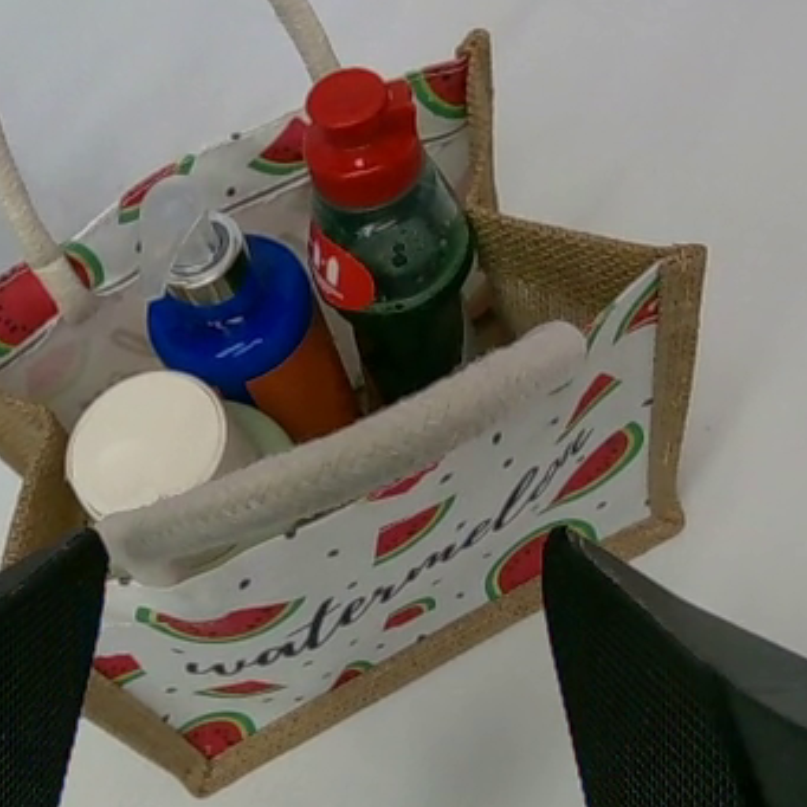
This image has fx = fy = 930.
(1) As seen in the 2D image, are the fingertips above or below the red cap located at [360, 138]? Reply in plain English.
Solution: In the 2D image, the fingertips are below the red cap located at [360, 138].
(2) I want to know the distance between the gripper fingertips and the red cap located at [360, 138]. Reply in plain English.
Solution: The fingertips are 0.124m from the red cap located at [360, 138].
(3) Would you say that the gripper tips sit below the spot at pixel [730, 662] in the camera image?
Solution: No.
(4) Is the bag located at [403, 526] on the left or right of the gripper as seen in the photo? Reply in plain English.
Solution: Right, as far as I can tell.
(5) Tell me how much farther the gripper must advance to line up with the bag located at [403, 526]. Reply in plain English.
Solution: About 0.062m along the axis.
